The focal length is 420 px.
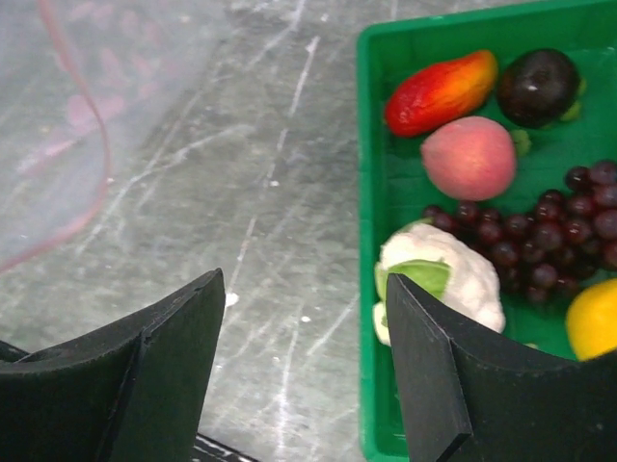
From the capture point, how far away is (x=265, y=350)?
0.400m

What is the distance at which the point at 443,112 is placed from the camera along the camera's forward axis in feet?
1.196

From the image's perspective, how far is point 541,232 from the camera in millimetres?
297

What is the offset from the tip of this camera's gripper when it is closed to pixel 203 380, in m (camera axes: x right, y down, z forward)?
(-0.030, 0.027, -0.023)

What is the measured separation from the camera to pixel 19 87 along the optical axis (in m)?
0.569

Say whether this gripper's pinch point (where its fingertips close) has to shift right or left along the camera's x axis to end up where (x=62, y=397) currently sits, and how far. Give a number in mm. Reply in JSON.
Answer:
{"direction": "left", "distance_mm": 33}

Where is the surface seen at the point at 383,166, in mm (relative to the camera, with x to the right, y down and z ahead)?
(72, -62, 399)

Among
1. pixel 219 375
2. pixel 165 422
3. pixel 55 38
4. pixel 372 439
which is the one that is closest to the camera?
pixel 165 422

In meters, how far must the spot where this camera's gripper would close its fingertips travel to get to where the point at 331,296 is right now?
0.251

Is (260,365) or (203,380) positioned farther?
(260,365)

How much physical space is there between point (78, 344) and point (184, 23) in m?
0.528

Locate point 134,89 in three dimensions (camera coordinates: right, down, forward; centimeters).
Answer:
(-21.3, -17.3, 51.5)

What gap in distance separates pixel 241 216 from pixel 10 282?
11.76 inches

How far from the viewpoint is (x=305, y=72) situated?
458mm

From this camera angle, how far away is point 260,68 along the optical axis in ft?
1.558

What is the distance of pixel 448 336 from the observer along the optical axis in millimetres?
85

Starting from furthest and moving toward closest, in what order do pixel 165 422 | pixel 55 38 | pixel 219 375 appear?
1. pixel 55 38
2. pixel 219 375
3. pixel 165 422

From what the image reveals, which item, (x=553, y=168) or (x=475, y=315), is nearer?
(x=475, y=315)

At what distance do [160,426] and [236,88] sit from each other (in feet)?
1.440

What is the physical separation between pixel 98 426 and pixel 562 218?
329 mm

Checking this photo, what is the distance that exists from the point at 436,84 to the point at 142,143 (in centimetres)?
33.5

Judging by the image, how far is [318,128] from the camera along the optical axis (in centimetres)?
43.9

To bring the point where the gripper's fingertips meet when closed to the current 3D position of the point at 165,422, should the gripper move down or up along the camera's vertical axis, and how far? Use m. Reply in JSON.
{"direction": "down", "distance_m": 0.026}

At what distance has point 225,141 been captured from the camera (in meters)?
0.465

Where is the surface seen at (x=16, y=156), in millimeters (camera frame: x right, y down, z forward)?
(-374, -96, 542)

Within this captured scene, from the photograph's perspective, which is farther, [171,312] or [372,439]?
[372,439]

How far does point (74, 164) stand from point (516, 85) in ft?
1.610
